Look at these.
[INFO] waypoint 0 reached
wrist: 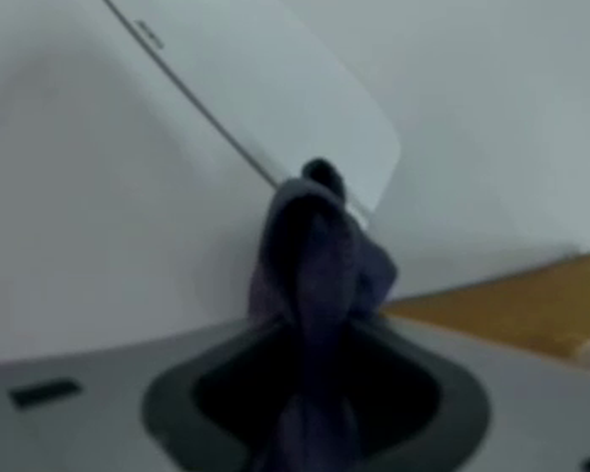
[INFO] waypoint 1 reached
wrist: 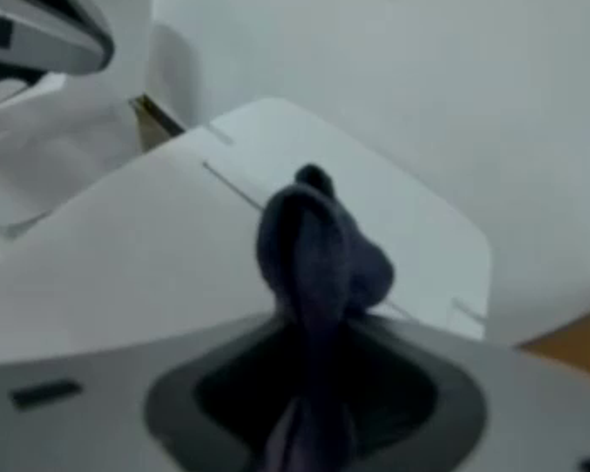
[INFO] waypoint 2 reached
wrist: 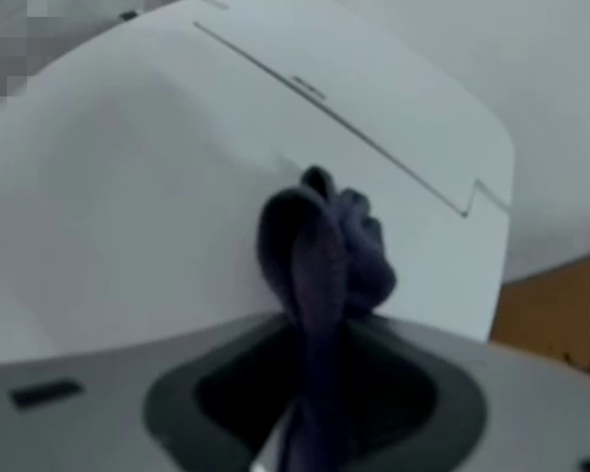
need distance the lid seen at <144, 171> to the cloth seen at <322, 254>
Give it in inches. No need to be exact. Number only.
5

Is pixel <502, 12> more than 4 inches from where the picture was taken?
yes

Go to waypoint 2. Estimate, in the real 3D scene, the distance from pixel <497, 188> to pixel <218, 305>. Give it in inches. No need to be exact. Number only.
10

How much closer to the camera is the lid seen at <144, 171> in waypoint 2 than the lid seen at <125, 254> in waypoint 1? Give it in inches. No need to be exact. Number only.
2

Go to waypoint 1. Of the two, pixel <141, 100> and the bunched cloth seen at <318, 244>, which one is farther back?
pixel <141, 100>

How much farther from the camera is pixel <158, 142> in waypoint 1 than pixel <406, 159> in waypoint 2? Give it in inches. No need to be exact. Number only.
27

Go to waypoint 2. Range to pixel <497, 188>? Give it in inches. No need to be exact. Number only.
8

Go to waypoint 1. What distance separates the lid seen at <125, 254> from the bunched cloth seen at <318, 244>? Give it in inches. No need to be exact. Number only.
7

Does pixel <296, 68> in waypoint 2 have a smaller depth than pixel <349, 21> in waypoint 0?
yes

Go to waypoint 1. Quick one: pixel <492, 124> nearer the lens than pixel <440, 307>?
no

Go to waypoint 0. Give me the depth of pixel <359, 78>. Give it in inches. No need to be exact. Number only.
13

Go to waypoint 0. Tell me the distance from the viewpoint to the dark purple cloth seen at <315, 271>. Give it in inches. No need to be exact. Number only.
4

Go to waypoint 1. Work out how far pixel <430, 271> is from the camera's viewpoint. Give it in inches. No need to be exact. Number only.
10

